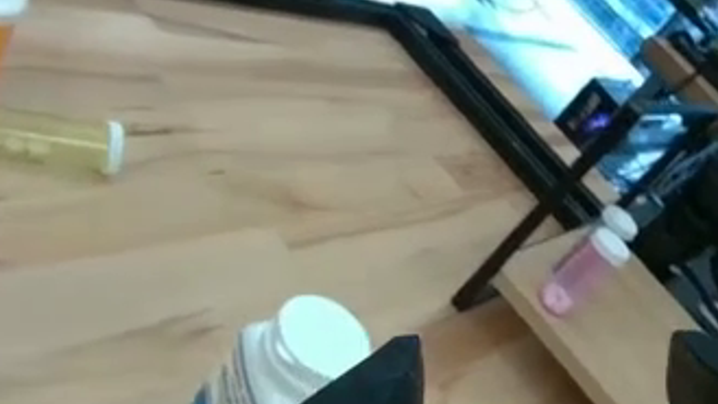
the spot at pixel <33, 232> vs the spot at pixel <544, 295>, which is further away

the spot at pixel <544, 295>

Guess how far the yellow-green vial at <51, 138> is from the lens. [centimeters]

37.3 cm

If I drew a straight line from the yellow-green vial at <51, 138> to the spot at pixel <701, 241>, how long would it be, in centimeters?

50.0 cm

